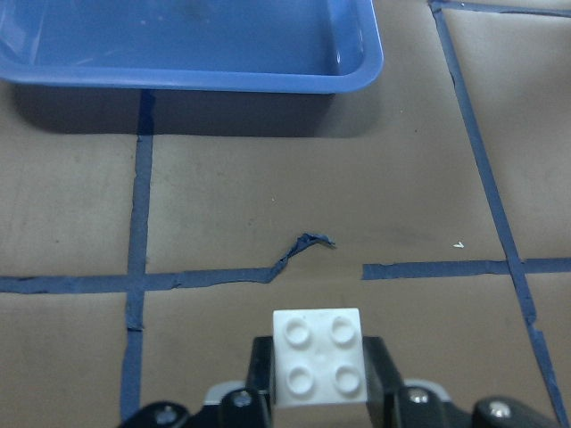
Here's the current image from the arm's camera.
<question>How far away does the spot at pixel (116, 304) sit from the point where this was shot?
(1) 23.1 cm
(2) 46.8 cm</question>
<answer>(1) 23.1 cm</answer>
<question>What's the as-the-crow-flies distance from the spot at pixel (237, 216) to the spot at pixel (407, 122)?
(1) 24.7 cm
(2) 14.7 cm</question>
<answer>(2) 14.7 cm</answer>
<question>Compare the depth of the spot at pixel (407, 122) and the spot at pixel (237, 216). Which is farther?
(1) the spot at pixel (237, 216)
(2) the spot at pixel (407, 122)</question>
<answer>(2) the spot at pixel (407, 122)</answer>
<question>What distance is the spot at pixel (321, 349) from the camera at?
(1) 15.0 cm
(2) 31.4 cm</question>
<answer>(1) 15.0 cm</answer>
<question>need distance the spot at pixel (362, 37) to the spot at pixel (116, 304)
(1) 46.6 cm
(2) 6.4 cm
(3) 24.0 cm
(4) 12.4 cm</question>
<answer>(3) 24.0 cm</answer>
